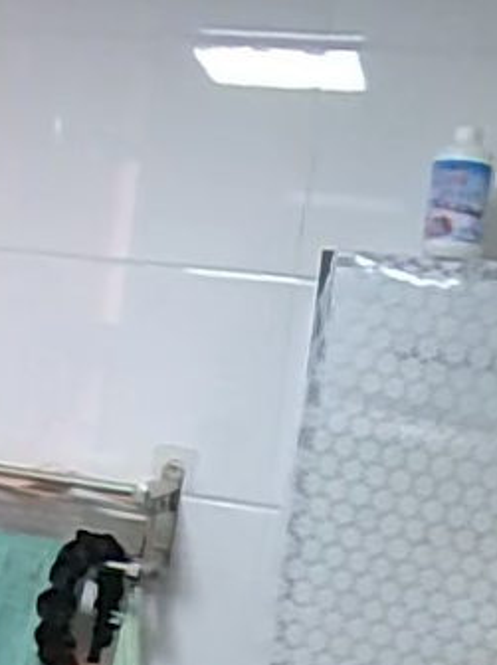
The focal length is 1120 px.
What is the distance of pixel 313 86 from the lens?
2539 mm

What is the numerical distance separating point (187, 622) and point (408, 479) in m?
0.37

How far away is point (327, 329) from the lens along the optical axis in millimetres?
1267

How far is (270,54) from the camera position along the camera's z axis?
99.30 inches

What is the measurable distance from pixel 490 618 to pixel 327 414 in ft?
0.96

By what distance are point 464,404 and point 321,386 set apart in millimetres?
160

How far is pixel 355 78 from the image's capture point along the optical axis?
248.2cm

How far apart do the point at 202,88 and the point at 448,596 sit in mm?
1724

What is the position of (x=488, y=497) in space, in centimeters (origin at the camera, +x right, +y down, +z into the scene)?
(26.5, 18.3, 123.3)

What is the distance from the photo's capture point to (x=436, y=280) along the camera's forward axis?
4.130 feet

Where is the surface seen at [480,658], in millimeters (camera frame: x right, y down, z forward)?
(261, 365, 1228)

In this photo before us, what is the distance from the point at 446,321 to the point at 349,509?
0.23 meters

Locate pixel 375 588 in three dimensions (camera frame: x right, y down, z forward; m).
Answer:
(0.145, 0.292, 1.255)

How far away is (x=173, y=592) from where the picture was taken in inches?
55.68

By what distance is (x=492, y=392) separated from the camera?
124.4cm

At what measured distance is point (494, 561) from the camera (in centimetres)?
122.9

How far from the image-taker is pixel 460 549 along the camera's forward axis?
4.043 ft
